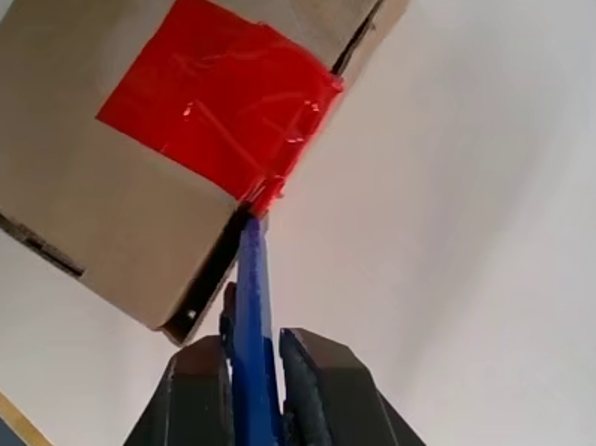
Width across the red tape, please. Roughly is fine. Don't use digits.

five centimetres

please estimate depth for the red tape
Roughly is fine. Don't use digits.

fifteen centimetres

